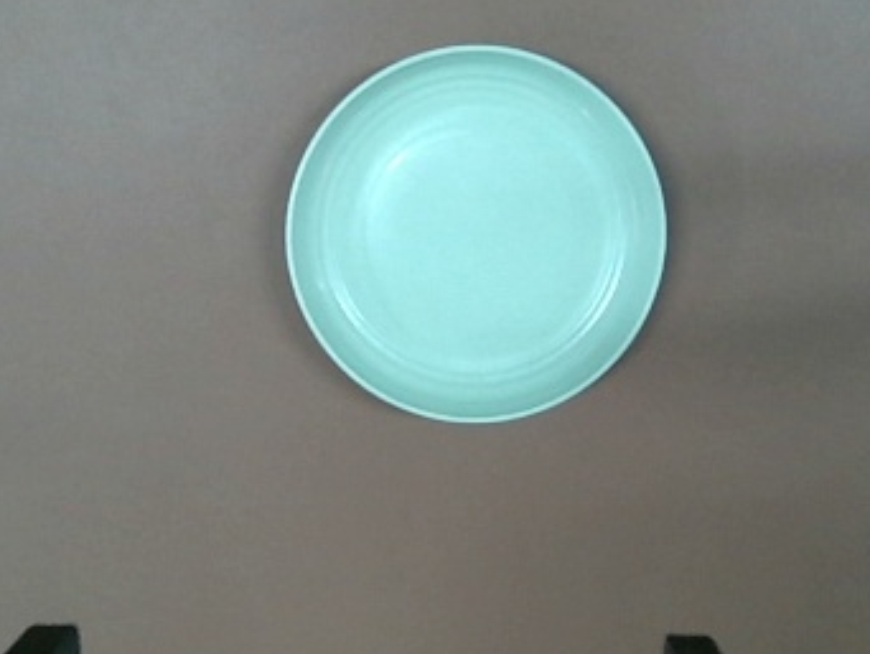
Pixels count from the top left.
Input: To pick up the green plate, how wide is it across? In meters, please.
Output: About 0.199 m
